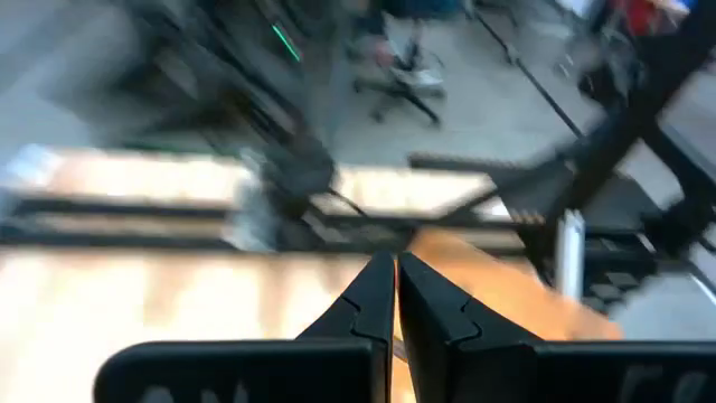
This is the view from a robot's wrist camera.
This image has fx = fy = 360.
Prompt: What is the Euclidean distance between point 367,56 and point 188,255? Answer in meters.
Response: 2.459

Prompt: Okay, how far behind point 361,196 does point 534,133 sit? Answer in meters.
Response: 1.835

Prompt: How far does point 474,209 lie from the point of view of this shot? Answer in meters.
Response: 0.458

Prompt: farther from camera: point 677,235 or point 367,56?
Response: point 367,56

